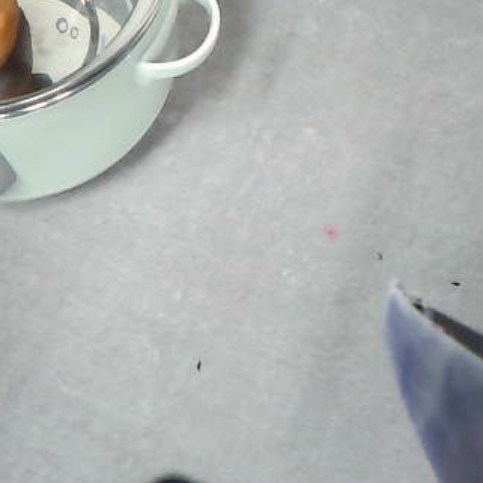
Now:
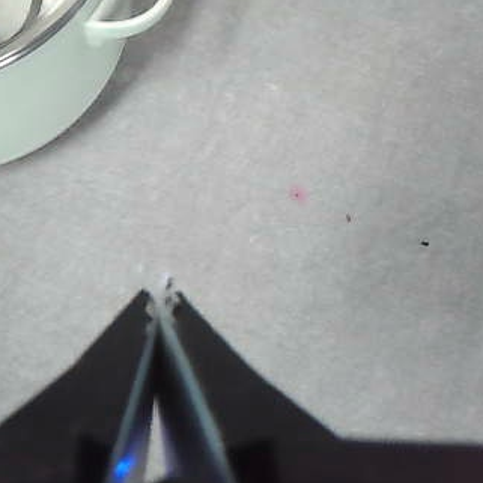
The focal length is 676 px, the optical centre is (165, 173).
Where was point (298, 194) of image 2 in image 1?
[331, 232]
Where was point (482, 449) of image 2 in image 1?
on the gripper
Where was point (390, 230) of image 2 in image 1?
[421, 270]
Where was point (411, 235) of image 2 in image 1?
[443, 275]
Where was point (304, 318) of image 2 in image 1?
[335, 350]
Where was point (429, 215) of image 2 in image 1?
[460, 257]
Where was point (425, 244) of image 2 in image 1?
[456, 284]
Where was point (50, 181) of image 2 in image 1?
[97, 211]
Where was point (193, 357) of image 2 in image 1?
on the gripper
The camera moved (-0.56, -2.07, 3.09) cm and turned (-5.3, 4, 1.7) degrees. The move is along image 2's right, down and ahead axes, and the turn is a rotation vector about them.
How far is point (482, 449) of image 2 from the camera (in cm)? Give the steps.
Match in image 1: it moves with the camera, so can't triangulate
Depth ≈ 5.9 cm
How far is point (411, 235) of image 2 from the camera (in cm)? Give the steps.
Match in image 1: (443, 275)
Lens distortion: small
Corrected for the turn = (443, 275) rotated by (5.3, -4, -1.7) degrees = (389, 203)
Shift in y = 203 - 235 = -32 px
Pixels from centre = 203 - 173 = 30 px
Depth = (focal length · move down - pixels from centre · move ahead) / shift = (676 · (-2.07) - 30 · 3.09) / (-32) = (-1399.32 - 92.7) / (-32) = -1492.02 / (-32) = 46.6 cm
